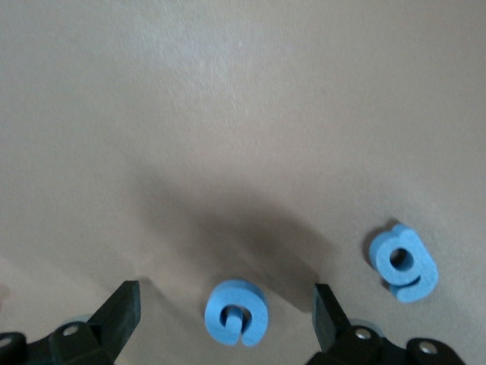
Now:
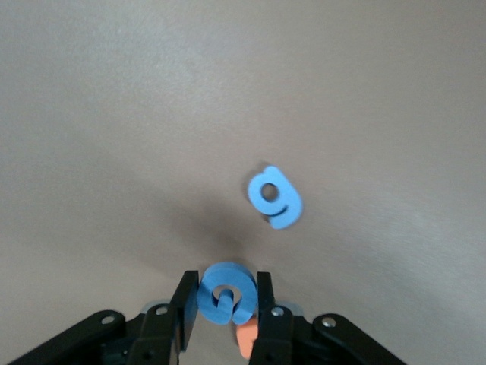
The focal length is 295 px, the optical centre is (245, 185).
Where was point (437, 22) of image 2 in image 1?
out of view
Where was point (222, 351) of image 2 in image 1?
out of view
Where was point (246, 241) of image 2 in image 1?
[356, 307]
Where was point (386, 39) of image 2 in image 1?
out of view
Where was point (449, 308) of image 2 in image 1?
out of view
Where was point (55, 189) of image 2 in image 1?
[139, 222]
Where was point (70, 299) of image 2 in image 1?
[141, 345]
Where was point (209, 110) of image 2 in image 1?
[337, 151]
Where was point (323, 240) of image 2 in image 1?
[450, 318]
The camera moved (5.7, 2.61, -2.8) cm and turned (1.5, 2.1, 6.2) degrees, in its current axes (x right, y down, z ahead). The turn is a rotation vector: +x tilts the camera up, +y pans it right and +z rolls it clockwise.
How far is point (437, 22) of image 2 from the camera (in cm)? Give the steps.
Same point in image 1: out of view, so can't triangulate
Depth ≈ 16.1 cm
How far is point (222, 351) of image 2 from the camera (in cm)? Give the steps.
Same point in image 1: out of view, so can't triangulate
Depth ≈ 18.5 cm
